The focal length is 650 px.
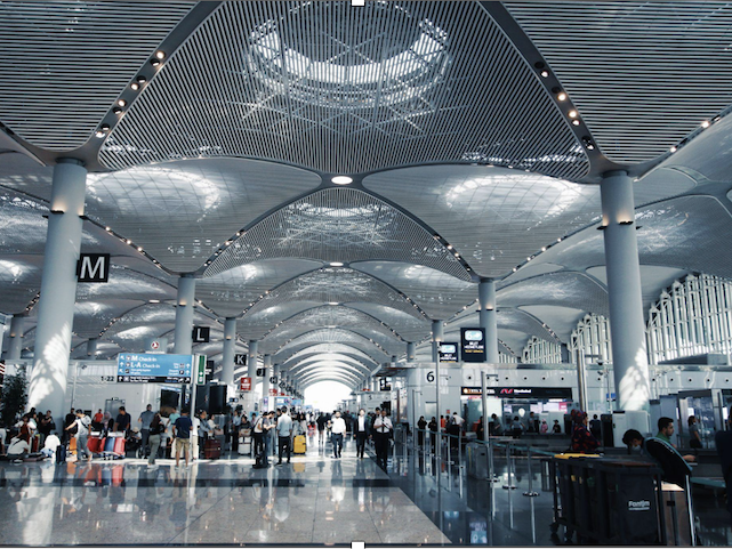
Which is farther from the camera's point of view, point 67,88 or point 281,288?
point 281,288

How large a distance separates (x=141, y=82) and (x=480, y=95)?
7688mm

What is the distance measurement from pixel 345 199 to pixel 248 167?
16.4 ft

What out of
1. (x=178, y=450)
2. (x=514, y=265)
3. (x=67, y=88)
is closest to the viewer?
(x=67, y=88)

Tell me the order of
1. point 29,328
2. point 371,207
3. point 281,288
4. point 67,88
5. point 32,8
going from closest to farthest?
point 32,8 → point 67,88 → point 371,207 → point 281,288 → point 29,328

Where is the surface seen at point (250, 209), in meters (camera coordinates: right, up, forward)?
(-4.41, 2.49, 24.65)

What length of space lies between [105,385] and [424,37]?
58.8 feet

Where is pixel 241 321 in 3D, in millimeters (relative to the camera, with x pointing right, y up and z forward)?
(-9770, -3671, 50577)

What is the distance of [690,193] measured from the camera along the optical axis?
23225 millimetres

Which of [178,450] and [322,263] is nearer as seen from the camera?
[178,450]

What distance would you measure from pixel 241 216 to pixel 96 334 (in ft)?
123

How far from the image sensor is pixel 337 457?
69.3ft

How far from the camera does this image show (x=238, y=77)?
14.7 meters

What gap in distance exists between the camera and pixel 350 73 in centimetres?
1500

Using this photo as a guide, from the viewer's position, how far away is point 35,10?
11707mm

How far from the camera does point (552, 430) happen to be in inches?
1088

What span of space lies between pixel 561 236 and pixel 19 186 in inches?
817

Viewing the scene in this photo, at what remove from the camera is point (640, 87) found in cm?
1389

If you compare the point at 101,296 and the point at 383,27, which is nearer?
the point at 383,27

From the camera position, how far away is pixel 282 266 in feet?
116

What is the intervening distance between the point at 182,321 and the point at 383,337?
120 feet

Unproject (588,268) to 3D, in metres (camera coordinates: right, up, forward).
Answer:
(11.94, 0.31, 34.87)

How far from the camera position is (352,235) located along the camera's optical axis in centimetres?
2957
